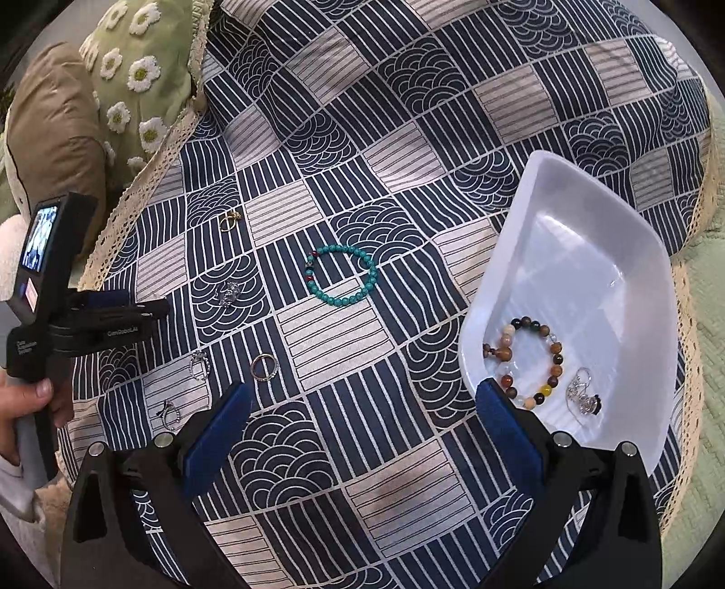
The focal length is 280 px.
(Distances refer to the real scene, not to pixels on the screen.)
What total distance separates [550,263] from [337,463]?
26.8 cm

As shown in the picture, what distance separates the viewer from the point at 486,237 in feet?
0.820

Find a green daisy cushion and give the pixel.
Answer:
(140, 77)

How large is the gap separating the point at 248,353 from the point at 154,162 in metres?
0.274

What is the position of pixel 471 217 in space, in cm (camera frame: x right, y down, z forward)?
(11.1, -8.4, 25.6)

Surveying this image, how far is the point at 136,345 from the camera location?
20.6cm

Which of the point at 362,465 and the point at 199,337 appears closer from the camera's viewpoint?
the point at 362,465

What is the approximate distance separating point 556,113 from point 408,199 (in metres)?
0.198

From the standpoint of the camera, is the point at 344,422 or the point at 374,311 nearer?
the point at 344,422

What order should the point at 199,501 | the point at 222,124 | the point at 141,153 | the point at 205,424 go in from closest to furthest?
the point at 205,424, the point at 199,501, the point at 141,153, the point at 222,124

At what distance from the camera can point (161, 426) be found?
177 millimetres

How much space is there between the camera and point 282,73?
23.2 centimetres

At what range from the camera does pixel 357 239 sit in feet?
0.829

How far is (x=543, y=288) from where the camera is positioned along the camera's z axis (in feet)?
0.736

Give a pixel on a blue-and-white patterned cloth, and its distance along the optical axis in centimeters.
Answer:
(407,136), 26.8 centimeters

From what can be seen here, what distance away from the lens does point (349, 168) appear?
29.9cm

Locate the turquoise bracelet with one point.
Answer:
[342,274]

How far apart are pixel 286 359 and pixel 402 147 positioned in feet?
0.826

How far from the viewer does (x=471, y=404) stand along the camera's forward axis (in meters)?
0.183

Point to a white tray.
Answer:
(602, 254)

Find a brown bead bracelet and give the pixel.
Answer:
[527, 358]

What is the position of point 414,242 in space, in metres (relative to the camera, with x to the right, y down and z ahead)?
(0.049, -0.054, 0.249)
